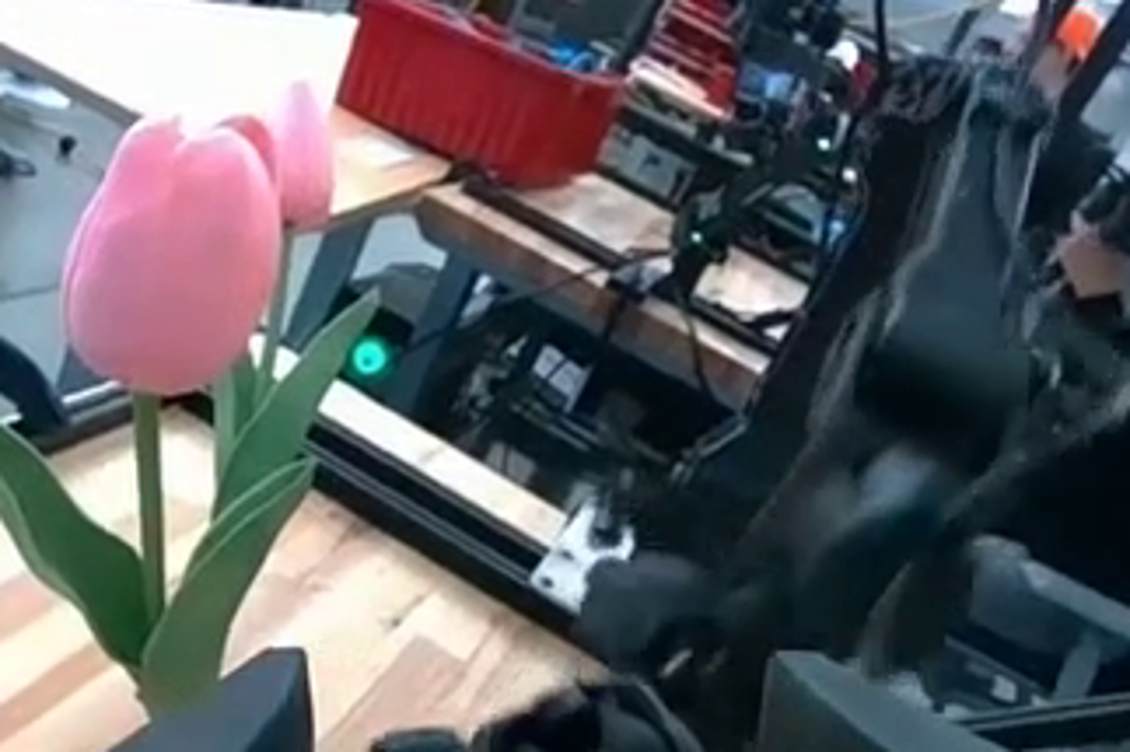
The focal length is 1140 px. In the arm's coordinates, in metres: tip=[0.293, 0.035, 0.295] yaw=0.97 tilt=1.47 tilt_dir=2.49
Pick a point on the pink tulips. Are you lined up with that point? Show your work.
Pink tulips: at (169, 243)
Going straight down, the gripper lands: below the image
Gap right in the image ~ -0.058 m
Gap up in the image ~ 0.084 m
Image right, in the arm's axes = (cos(yaw), sin(yaw)) = (cos(0.97), sin(0.97)) = (0.565, 0.825)
Image up, in the arm's axes = (-sin(yaw), cos(yaw)) = (-0.825, 0.565)
Move = gap right * image right + gap up * image up = -0.058 * (0.565, 0.825) + 0.084 * (-0.825, 0.565) = (-0.102, 0.000) m
Goal = tip + move = (0.293, 0.035) + (-0.102, 0.000) = (0.191, 0.035) m
Distance to move = sqrt((-0.102)**2 + 0.000**2) = 0.102 m
Lined up (within 0.02 m)? 0.102 >= 0.02, so no
